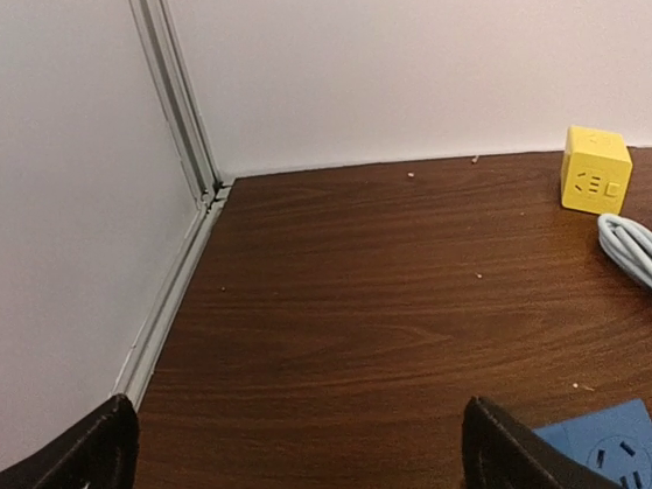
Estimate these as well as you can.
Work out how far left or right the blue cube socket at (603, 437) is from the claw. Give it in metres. 0.119 m right
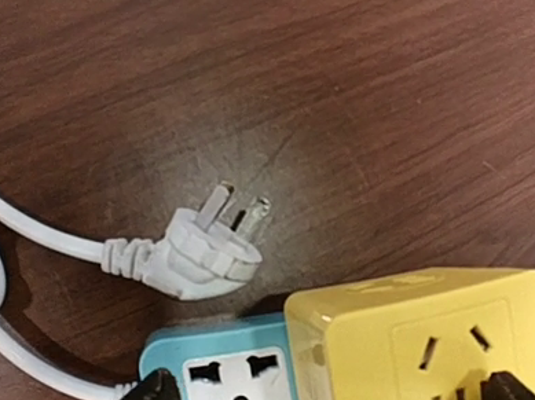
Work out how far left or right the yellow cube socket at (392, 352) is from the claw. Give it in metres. 0.013 m right
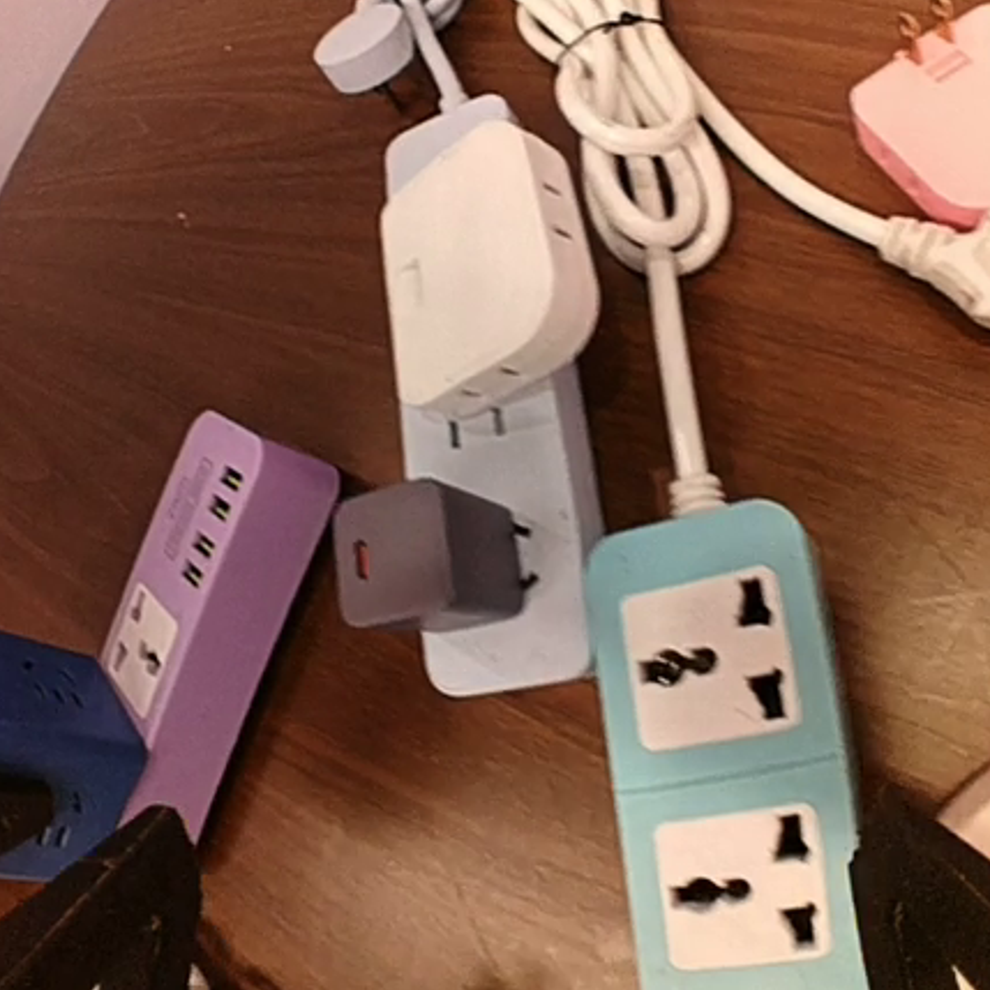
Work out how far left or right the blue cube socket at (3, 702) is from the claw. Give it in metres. 0.142 m left
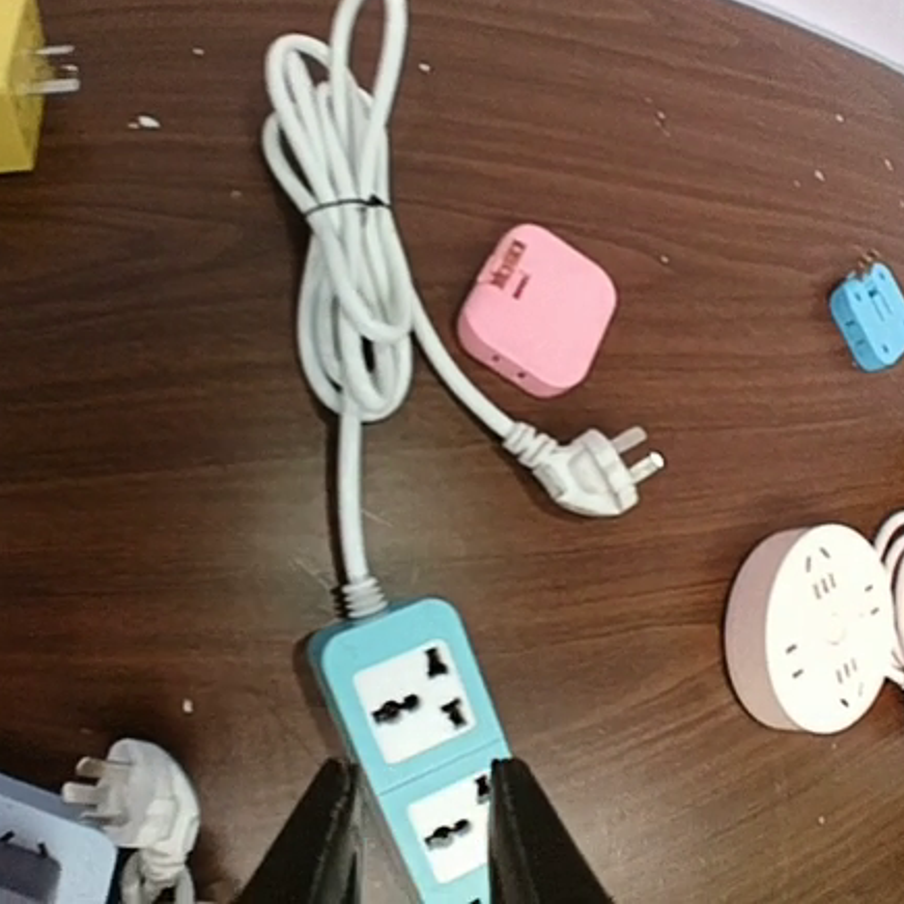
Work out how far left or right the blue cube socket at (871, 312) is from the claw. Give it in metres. 0.271 m right
